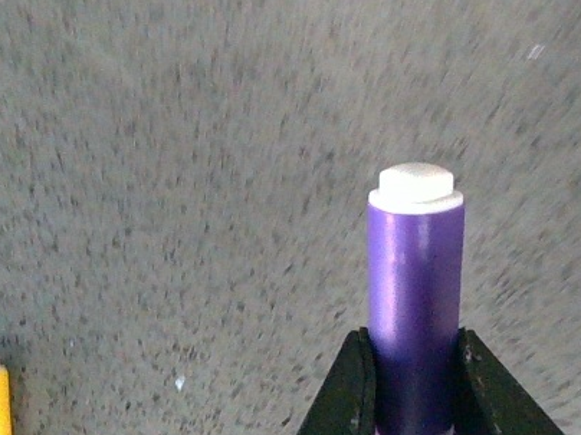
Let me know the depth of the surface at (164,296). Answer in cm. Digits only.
20.8
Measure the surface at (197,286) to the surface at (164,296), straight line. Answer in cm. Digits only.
1.3
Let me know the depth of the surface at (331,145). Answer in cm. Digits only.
20.6
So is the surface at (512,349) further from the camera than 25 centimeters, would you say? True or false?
false
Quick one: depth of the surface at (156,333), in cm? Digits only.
20.6
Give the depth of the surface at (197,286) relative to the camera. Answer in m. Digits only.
0.206
